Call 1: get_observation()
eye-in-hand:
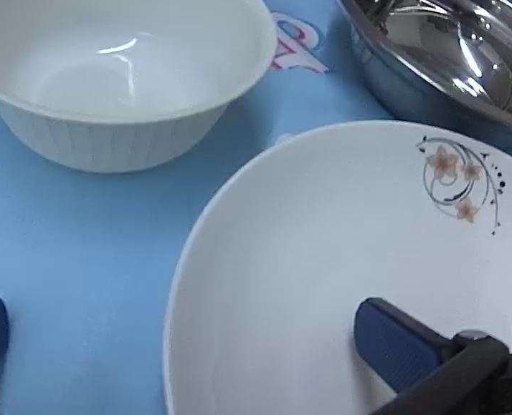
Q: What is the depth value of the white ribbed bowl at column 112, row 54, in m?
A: 0.213 meters
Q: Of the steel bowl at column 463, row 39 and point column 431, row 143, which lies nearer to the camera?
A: point column 431, row 143
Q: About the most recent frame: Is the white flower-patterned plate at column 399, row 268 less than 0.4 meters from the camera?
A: yes
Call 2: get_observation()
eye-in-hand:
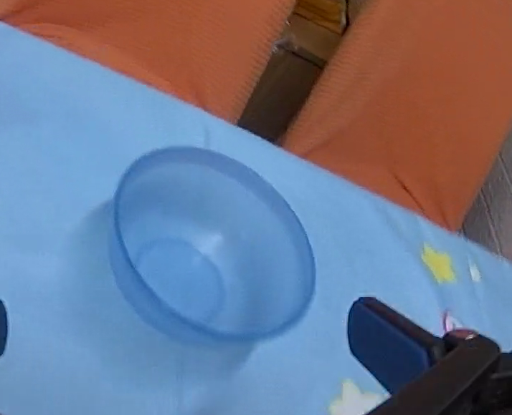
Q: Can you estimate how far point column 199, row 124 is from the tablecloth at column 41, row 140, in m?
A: 0.107 meters
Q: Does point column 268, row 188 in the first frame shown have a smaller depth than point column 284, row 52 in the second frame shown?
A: yes
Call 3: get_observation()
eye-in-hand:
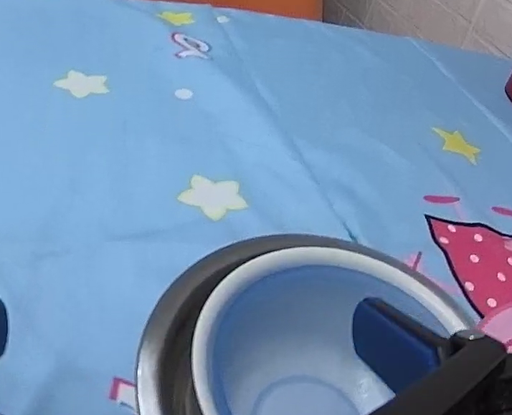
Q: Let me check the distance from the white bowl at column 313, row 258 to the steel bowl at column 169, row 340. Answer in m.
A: 0.069 meters
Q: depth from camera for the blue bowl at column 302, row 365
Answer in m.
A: 0.221 meters
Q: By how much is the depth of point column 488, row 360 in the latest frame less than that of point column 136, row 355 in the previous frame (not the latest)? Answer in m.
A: 0.130 meters
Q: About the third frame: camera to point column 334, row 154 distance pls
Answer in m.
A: 0.361 meters
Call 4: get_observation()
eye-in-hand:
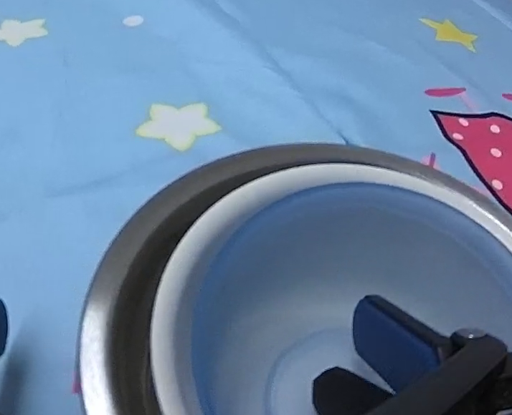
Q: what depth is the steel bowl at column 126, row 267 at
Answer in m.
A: 0.131 meters
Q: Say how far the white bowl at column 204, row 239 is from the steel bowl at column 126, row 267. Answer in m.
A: 0.021 meters
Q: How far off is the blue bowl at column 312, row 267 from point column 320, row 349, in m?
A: 0.025 meters
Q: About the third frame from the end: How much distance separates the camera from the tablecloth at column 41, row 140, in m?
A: 0.256 meters
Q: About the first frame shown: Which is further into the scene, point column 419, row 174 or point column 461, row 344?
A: point column 419, row 174
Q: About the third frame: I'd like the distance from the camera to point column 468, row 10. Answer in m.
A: 0.785 meters
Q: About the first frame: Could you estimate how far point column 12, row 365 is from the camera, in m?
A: 0.134 meters
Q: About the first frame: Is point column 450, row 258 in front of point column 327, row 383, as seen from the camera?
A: no
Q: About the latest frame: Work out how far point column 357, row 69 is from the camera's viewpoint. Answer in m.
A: 0.304 meters
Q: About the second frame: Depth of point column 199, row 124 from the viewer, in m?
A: 0.331 meters
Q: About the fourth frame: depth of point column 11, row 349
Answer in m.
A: 0.150 meters
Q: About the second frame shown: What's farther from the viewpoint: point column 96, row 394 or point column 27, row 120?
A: point column 27, row 120
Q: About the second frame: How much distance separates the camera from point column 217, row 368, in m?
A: 0.237 meters
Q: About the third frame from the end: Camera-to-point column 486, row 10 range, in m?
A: 0.753 meters
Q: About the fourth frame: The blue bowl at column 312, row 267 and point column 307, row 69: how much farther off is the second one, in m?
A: 0.137 meters
